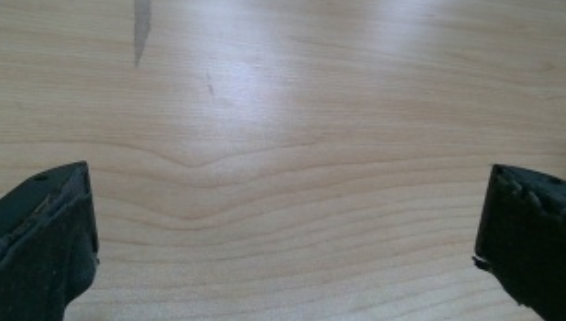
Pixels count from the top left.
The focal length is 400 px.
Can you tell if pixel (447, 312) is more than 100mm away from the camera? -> yes
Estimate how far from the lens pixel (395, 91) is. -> 236mm or so.
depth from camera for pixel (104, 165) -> Roughly 143mm from the viewpoint.
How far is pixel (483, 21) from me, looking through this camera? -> I'd say 358mm.
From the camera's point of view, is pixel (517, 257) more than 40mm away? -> yes
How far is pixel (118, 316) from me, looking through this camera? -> Pixel (118, 316) sits about 108mm away.
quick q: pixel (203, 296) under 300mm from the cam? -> yes
